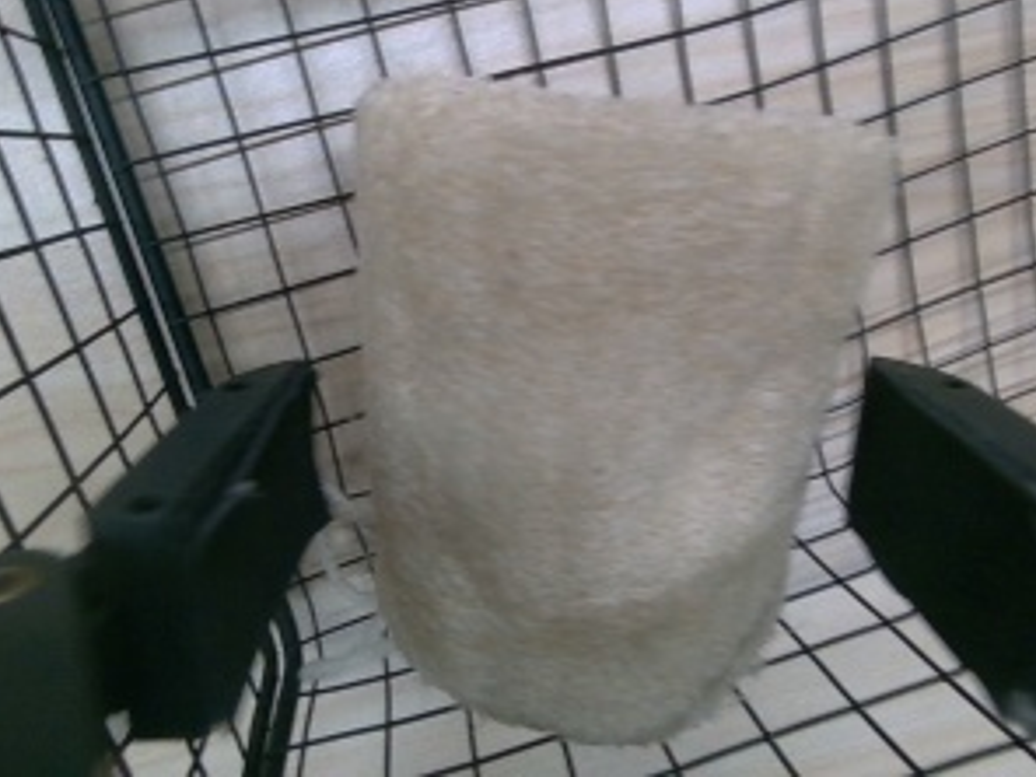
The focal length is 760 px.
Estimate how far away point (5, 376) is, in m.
0.128
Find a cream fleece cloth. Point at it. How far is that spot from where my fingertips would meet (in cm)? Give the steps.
Where the fingertips would meet: pixel (576, 407), depth ≈ 11.4 cm
Cream fleece cloth: pixel (593, 411), depth ≈ 7.9 cm
Ahead = object depth - fingertip depth = 7.9 - 11.4 = -3.5 cm
Right of the fingertips ≈ -0.1 cm
Down from the fingertips ≈ -0.2 cm
Straight-line distance = sqrt(ahead^2 + right^2 + down^2) = sqrt((-3.5)^2 + (-0.1)^2 + (-0.2)^2) = 3.5 cm
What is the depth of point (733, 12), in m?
0.132
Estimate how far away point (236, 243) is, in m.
0.128
